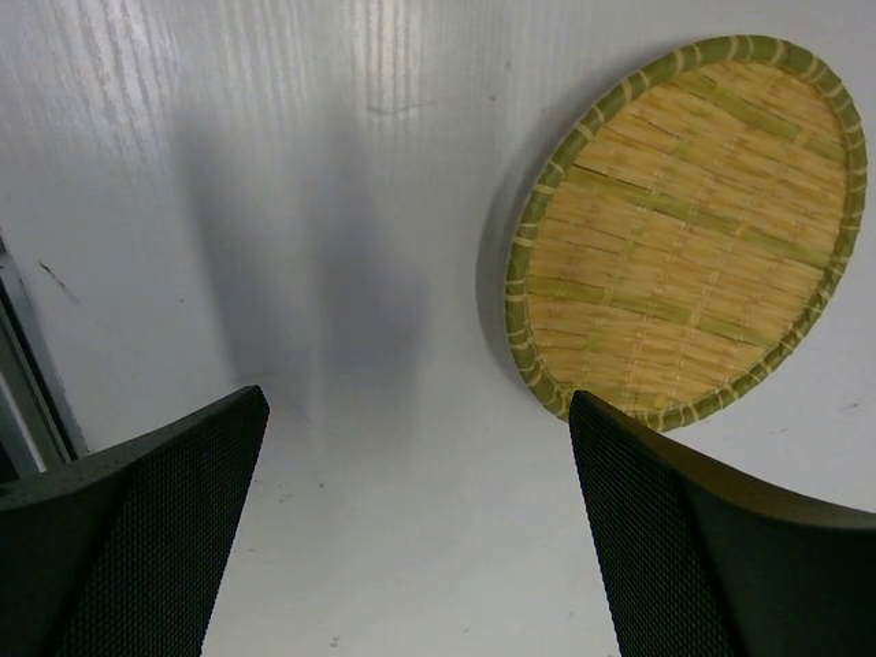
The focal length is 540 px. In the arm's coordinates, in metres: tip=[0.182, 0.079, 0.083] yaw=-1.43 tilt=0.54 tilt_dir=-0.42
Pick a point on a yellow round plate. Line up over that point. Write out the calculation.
Yellow round plate: pixel (685, 226)
Spot straight below the gripper: (364, 297)
Offset right in the image ≈ 0.142 m
Offset up in the image ≈ 0.023 m
Image right, in the arm's axes = (cos(yaw), sin(yaw)) = (cos(-1.43), sin(-1.43)) = (0.140, -0.990)
Image up, in the arm's axes = (-sin(yaw), cos(yaw)) = (0.990, 0.140)
Move = offset right · image right + offset up · image up = 0.142 · (0.140, -0.990) + 0.023 · (0.990, 0.140) = (0.043, -0.137) m
New position = tip + move = (0.182, 0.079) + (0.043, -0.137) = (0.225, -0.058) m
Length of the move = √(0.043² + (-0.137)²) = 0.144 m
Lined up to begin with (within 0.02 m)? 0.144 ≥ 0.02, so no
